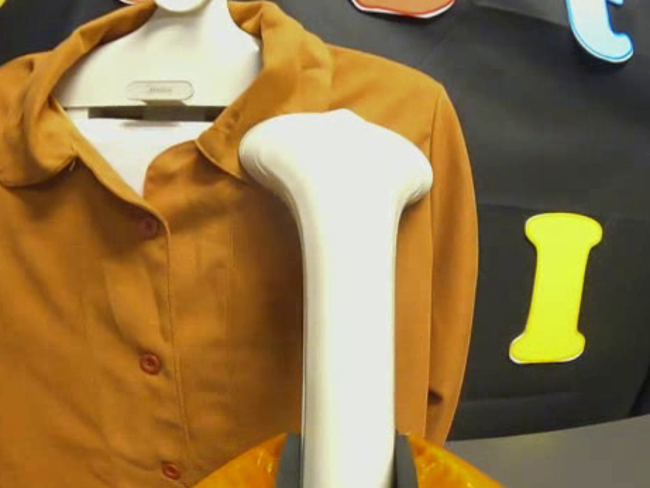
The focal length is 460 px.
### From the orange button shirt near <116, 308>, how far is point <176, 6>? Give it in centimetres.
Approximately 24.2cm.

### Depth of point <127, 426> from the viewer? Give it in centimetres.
Approximately 27.1cm.

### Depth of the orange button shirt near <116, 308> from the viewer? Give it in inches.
Approximately 10.5in.

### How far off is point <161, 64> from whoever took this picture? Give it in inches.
Approximately 11.1in.

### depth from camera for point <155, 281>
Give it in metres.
Approximately 0.269m.

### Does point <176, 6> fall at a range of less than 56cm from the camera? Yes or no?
Yes.

